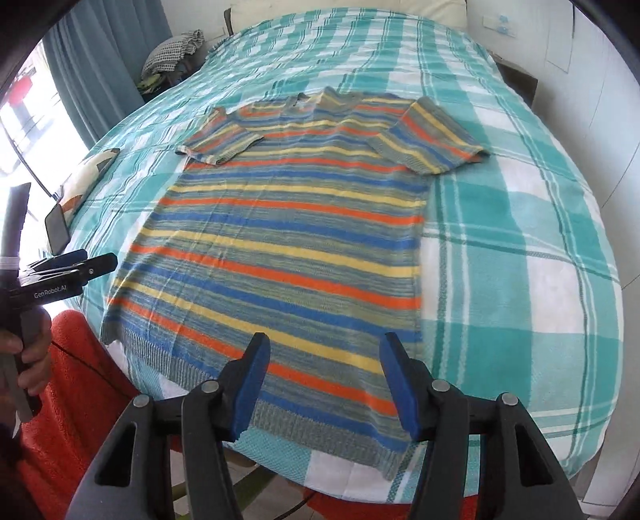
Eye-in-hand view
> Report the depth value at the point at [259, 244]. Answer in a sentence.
From where the picture was taken, the point at [259, 244] is about 24.1 centimetres away.
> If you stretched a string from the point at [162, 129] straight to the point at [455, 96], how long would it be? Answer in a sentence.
The point at [162, 129] and the point at [455, 96] are 72.6 centimetres apart.
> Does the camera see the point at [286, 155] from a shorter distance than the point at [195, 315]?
No
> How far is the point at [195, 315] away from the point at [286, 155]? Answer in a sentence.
Taking depth into account, the point at [195, 315] and the point at [286, 155] are 23.7 centimetres apart.
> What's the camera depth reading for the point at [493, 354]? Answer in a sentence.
The point at [493, 354] lies at roughly 16.1 centimetres from the camera.
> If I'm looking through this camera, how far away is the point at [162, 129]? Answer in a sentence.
Measured from the camera, the point at [162, 129] is 48.2 centimetres away.
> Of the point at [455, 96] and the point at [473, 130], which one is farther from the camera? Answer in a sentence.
Between the point at [473, 130] and the point at [455, 96], the greater distance from the camera belongs to the point at [455, 96].
